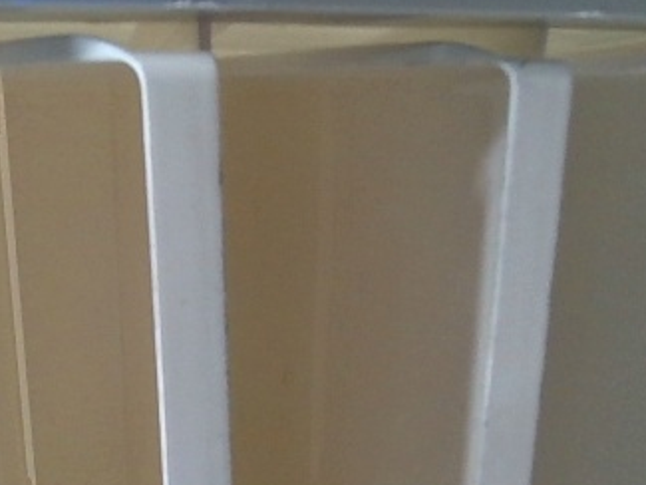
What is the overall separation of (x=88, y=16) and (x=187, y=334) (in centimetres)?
5.2

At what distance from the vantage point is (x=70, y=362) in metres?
0.409

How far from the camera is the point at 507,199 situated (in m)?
0.146

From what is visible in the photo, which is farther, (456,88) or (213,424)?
(456,88)

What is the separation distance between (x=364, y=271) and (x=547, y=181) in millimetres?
50

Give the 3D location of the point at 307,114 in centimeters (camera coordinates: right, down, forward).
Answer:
(-0.4, -2.8, 17.8)

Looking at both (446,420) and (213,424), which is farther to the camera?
(446,420)

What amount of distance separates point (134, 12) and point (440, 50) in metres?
0.054

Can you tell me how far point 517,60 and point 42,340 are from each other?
0.331 meters

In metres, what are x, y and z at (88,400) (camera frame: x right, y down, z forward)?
(-0.131, 0.088, 0.414)

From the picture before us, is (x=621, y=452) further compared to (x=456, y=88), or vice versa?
(x=621, y=452)

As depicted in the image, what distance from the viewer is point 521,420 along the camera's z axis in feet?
0.508

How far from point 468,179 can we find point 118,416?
0.321 meters

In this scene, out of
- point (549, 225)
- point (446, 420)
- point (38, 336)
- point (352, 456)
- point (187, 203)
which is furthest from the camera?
point (38, 336)

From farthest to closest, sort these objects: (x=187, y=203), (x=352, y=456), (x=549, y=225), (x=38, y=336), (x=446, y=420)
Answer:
(x=38, y=336) > (x=352, y=456) > (x=446, y=420) > (x=549, y=225) > (x=187, y=203)

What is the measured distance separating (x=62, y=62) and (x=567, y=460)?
0.159 metres

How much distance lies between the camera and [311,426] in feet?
0.644

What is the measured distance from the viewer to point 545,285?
15.0 centimetres

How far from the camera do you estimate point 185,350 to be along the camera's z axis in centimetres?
12.7

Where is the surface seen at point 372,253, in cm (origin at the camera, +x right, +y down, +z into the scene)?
(1.1, 0.3, 17.8)

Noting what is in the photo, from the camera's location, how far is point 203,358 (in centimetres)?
12.8

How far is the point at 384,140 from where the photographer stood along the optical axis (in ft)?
0.559

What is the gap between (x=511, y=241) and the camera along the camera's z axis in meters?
0.147
